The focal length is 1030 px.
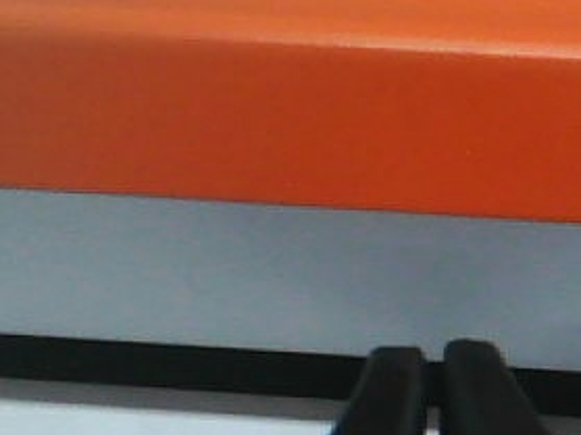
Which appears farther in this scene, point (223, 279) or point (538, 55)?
point (223, 279)

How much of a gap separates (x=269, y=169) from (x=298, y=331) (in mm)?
54

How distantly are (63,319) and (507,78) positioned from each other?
0.304ft

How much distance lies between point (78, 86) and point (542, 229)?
6.5 cm

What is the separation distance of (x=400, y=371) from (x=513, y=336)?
5.0 centimetres

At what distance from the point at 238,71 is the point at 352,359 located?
7.4cm

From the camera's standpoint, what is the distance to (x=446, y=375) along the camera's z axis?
10.8 cm

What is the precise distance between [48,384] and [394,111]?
93mm

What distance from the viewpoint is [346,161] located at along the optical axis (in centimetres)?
10.9

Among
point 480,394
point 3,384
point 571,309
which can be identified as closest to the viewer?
point 480,394

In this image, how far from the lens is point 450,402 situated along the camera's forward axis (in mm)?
101

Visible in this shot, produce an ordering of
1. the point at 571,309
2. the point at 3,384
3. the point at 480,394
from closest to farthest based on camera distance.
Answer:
the point at 480,394, the point at 571,309, the point at 3,384

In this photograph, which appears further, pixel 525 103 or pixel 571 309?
pixel 571 309

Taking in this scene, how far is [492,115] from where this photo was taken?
10.3cm

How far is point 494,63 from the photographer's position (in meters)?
0.10

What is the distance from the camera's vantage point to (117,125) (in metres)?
0.11

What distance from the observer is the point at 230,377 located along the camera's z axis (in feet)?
0.55

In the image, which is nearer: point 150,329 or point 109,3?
point 109,3

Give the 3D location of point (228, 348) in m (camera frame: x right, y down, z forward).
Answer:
(-0.009, 0.021, 0.166)

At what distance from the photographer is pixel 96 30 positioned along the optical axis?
0.11 m

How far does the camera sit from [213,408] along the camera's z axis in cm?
16.7

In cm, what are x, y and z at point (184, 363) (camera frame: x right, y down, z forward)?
(-1.6, 2.3, 16.9)

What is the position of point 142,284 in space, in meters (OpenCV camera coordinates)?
(-0.022, 0.010, 0.160)
